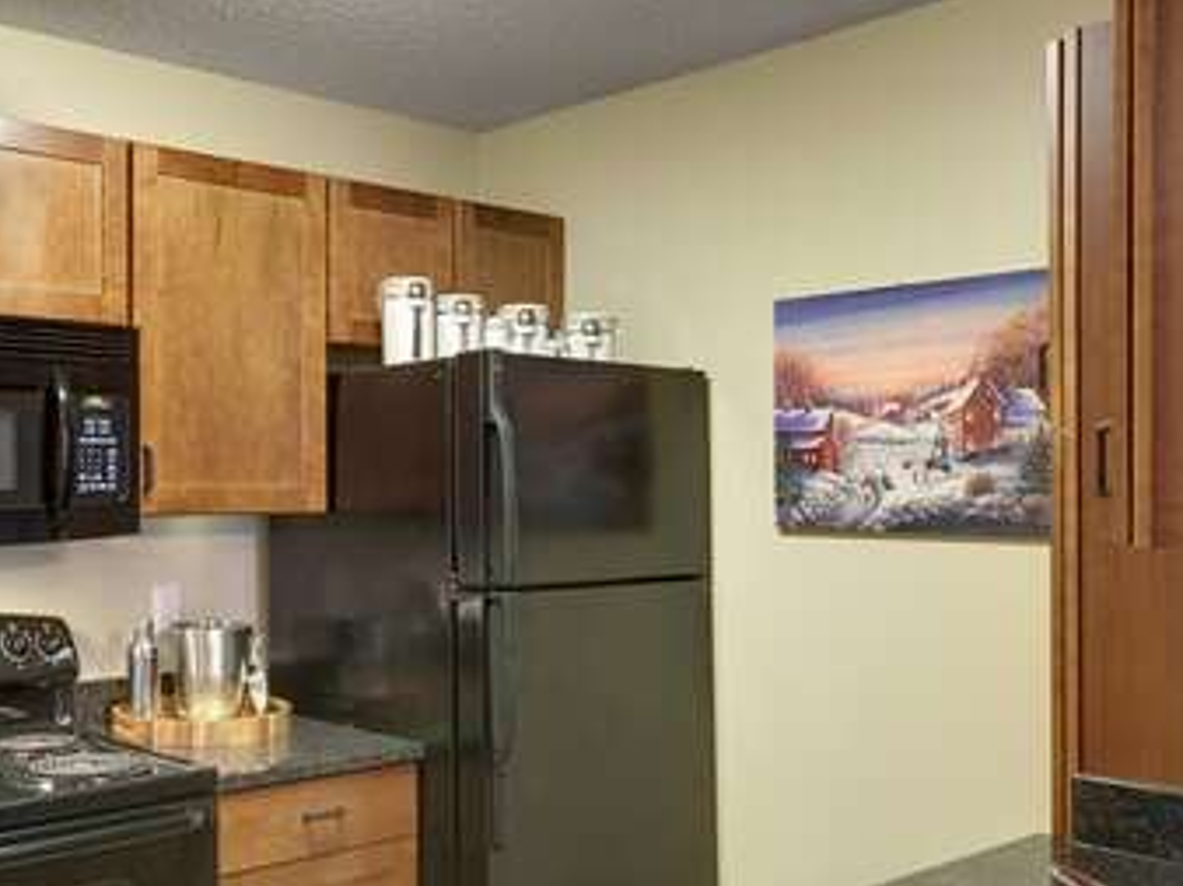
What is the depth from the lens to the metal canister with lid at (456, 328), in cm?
308.0
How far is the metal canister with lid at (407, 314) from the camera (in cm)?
310.7
